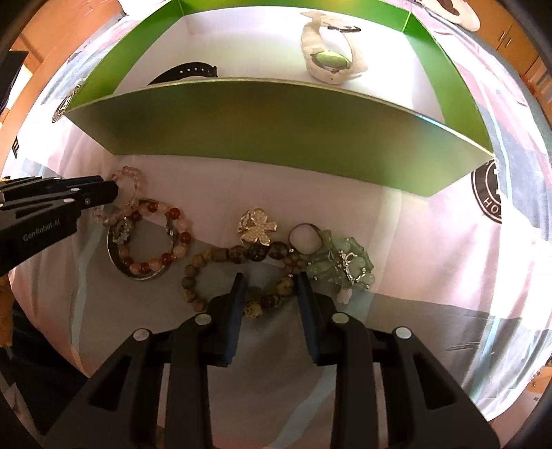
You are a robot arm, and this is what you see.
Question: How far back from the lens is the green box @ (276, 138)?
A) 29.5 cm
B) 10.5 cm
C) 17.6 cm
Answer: B)

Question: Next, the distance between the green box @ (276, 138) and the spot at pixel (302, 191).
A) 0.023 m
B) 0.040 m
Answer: B)

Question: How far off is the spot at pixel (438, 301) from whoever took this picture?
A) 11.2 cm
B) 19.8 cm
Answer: A)

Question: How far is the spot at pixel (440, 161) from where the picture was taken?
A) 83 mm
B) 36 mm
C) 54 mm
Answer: A)

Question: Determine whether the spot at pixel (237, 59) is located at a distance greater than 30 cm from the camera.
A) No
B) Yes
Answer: A)

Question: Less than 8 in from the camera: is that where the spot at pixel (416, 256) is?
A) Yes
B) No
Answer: A)

